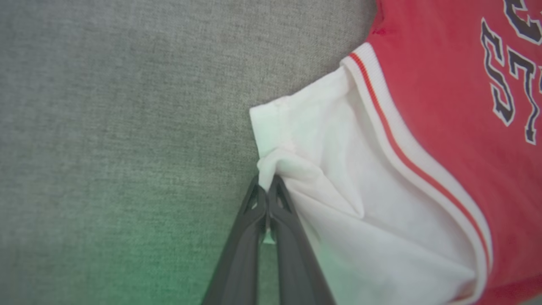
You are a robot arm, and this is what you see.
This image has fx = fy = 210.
The white sleeve at pixel (338, 203): less than 4 centimeters from camera? (yes/no)
=> no
The surface at (352, 73): less than 6 centimeters from camera? (yes/no)
=> no
The surface at (435, 63): less than 4.9 centimeters from camera? (yes/no)
=> no
The surface at (51, 250): less than 6.2 centimeters from camera? (yes/no)
=> no
The surface at (131, 217): less than 6.5 centimeters from camera? (yes/no)
=> no
The surface at (140, 239): less than 4 centimeters from camera? (yes/no)
=> no
Estimate the distance between the camera and the surface at (392, 81). Measure in centimeters. Round it. Reply in plain English.
=> About 10 centimeters from the camera.
